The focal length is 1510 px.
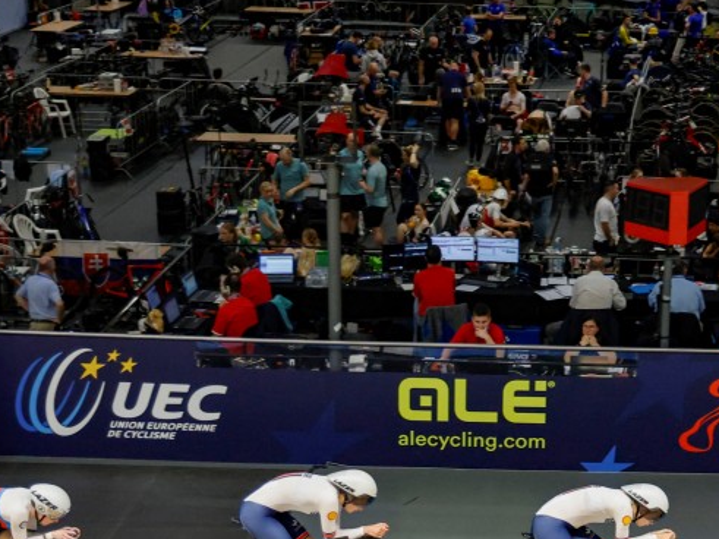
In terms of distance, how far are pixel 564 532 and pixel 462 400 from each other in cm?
400

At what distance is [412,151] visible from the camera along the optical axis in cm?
2217

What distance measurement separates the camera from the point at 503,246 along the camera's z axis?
17.3 metres

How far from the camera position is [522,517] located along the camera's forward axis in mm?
12810

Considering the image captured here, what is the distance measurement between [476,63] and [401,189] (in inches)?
321

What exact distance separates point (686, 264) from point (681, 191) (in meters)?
1.90

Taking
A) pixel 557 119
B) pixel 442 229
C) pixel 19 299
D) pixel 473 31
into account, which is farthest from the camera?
pixel 473 31

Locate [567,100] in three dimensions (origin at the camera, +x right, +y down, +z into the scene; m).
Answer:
(3.54, -2.88, 25.73)

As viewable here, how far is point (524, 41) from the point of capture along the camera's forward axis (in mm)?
33341

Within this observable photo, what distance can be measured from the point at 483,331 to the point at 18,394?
14.2 feet

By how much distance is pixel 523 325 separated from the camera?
17.0 meters

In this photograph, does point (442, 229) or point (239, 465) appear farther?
point (442, 229)

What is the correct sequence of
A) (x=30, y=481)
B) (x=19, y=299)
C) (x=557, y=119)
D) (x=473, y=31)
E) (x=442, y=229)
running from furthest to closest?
1. (x=473, y=31)
2. (x=557, y=119)
3. (x=442, y=229)
4. (x=19, y=299)
5. (x=30, y=481)

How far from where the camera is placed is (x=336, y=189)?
14.1 m

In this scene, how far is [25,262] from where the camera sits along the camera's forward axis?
18502 millimetres

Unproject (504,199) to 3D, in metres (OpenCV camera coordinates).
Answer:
(1.91, -0.92, 19.89)

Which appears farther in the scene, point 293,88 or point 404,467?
point 293,88

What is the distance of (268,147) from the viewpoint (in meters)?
23.9

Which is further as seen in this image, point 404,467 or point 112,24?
point 112,24

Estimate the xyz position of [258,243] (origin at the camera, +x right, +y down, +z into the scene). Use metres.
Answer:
(-1.21, -0.31, 18.29)

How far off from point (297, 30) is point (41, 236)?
14.1 metres

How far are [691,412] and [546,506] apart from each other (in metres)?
4.06

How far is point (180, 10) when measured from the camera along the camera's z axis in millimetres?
36065
